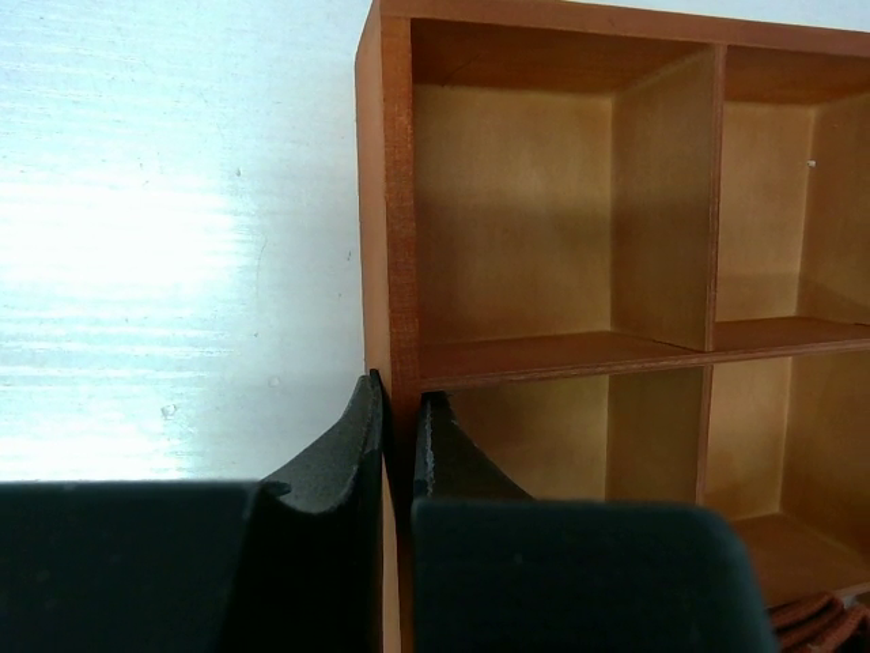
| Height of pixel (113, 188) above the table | 0.0 centimetres |
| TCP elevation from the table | 2.4 centimetres |
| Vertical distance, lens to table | 16.6 centimetres |
